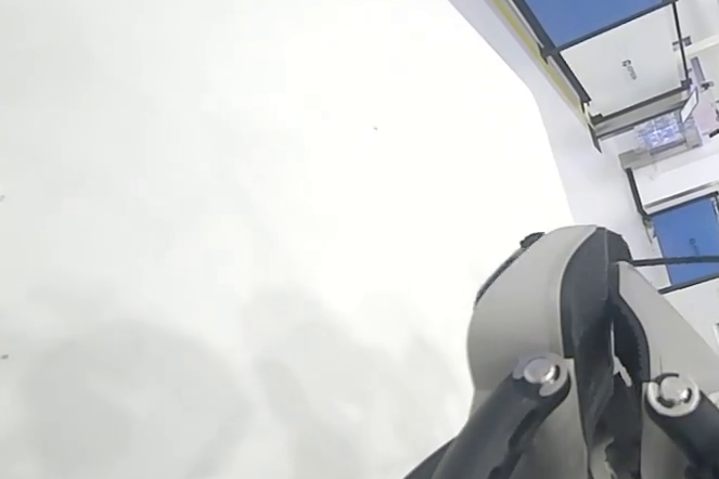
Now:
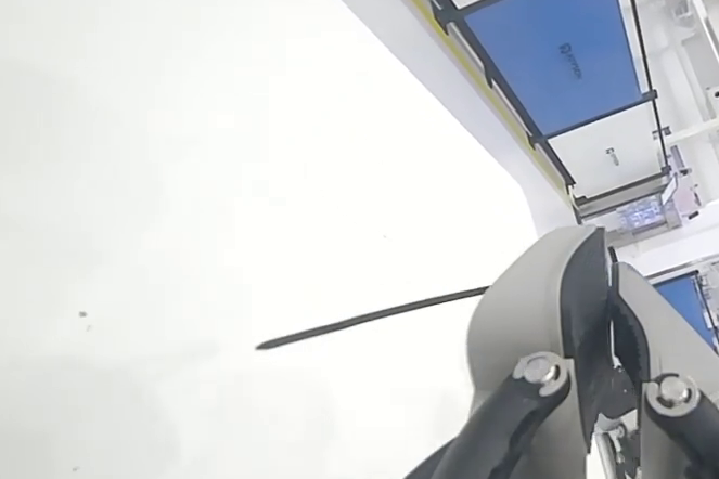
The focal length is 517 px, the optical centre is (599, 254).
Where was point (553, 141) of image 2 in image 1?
[566, 53]
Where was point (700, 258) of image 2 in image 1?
out of view
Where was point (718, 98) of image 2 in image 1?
out of view
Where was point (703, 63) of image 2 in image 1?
out of view
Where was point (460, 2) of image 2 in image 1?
out of view
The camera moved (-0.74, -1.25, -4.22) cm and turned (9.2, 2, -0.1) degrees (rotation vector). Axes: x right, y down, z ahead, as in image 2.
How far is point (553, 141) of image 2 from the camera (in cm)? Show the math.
Same point in image 1: (566, 53)
Lens distortion: small
Corrected for the turn = (566, 53) rotated by (-9.2, -2, 0.1) degrees = (550, 143)
Shift in x = 550 - 553 = -3 px, too small to triangulate
Estimated depth ~ 266.8 cm
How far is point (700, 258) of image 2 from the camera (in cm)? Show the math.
Same point in image 1: out of view, so can't triangulate
Estimated depth ~ 269.2 cm
